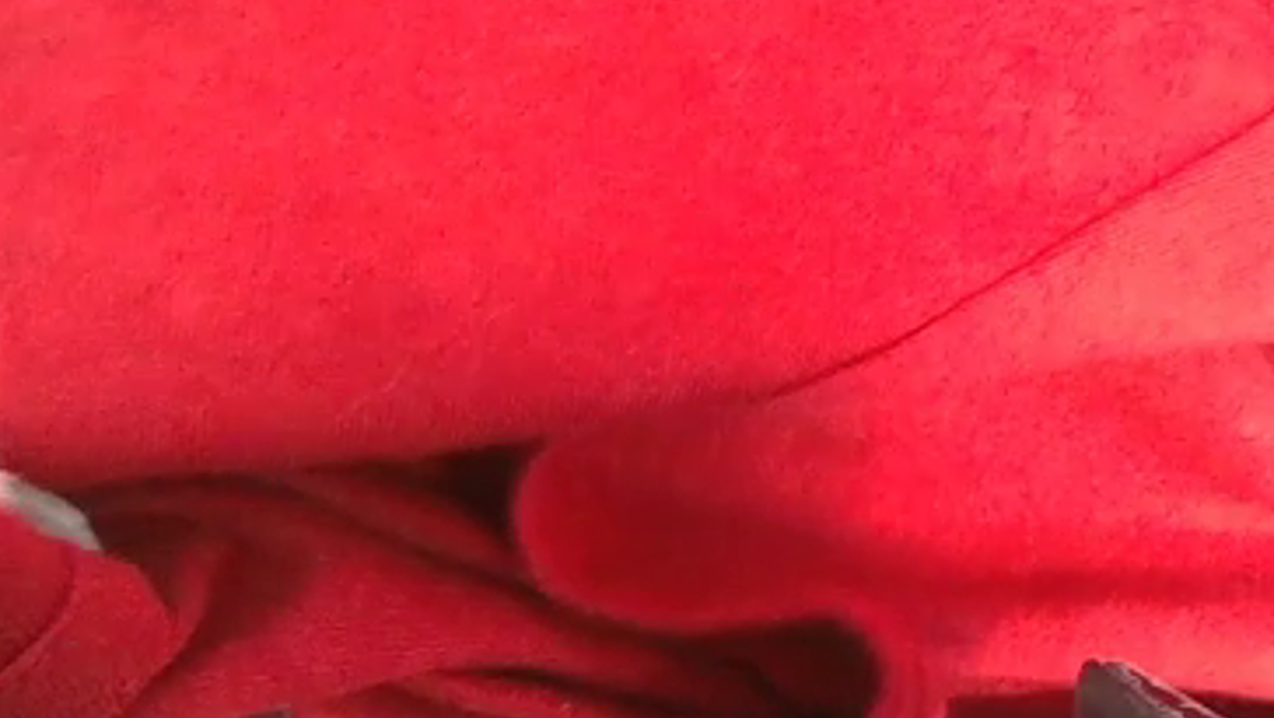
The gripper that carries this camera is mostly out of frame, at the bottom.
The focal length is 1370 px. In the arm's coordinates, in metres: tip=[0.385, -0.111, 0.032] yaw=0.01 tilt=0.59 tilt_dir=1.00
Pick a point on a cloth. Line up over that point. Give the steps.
Cloth: at (726, 628)
Where the gripper would land: (668, 682)
Gap right in the image ≈ 0.005 m
Gap up in the image ≈ 0.009 m
Image right, in the arm's axes = (cos(yaw), sin(yaw)) = (cos(0.01), sin(0.01)) = (1.000, 0.010)
Image up, in the arm's axes = (-sin(yaw), cos(yaw)) = (-0.010, 1.000)
Move = gap right * image right + gap up * image up = 0.005 * (1.000, 0.010) + 0.009 * (-0.010, 1.000) = (0.005, 0.009) m
Goal = tip + move = (0.385, -0.111) + (0.005, 0.009) = (0.390, -0.102) m
Distance to move = sqrt(0.005^2 + 0.009^2) = 0.010 m
Lined up to begin with (within 0.02 m)? 0.010 < 0.02, so yes
